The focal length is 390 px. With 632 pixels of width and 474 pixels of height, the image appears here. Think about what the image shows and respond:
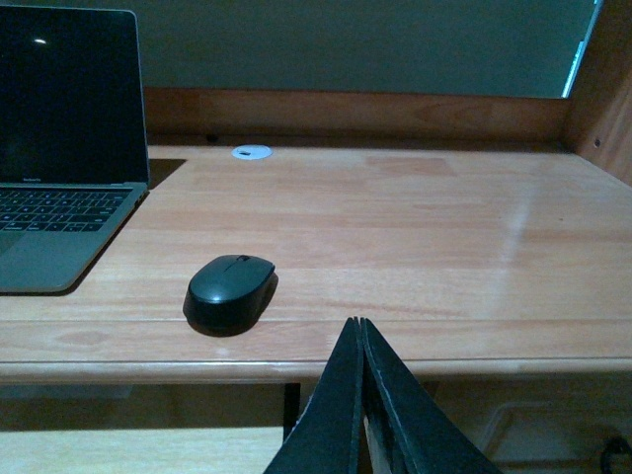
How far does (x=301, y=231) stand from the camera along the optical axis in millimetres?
425

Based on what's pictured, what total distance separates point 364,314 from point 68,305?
239 millimetres

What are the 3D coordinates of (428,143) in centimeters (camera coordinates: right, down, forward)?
(19.0, -16.7, 66.9)

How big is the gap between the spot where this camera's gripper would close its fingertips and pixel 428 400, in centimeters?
3.2

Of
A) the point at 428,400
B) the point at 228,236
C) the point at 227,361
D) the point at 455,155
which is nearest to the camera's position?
the point at 428,400

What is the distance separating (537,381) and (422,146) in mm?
449

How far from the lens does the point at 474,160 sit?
1.992 feet

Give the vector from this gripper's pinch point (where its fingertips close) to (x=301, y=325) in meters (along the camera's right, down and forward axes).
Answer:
(-0.019, 0.042, 0.205)

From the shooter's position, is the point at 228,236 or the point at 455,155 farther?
the point at 455,155

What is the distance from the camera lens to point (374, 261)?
38.3 centimetres

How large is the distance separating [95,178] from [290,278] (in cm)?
30.9

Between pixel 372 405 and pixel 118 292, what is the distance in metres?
0.309

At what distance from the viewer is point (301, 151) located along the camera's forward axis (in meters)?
0.622

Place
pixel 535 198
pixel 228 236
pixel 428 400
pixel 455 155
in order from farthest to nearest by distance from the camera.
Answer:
pixel 455 155 → pixel 535 198 → pixel 228 236 → pixel 428 400

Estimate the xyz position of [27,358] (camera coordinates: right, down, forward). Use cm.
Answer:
(-19.8, 8.0, 26.6)

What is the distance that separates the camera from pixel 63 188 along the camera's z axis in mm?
463

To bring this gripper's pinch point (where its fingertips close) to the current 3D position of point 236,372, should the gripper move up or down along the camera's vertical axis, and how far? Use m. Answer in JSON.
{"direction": "down", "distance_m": 0.066}

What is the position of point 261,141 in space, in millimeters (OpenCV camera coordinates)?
(-92, -166, 651)

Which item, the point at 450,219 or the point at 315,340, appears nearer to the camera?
the point at 315,340

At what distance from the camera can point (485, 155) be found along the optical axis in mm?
627

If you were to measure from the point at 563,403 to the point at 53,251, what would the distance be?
1.512 ft

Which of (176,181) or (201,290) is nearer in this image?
(201,290)

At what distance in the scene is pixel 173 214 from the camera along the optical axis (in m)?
0.450

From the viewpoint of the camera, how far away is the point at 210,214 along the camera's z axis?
0.452 meters

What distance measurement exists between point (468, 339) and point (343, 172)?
323 millimetres

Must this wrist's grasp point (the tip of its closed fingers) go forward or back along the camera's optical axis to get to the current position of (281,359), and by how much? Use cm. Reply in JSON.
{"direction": "forward", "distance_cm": 17.3}

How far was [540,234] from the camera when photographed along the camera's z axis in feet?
1.415
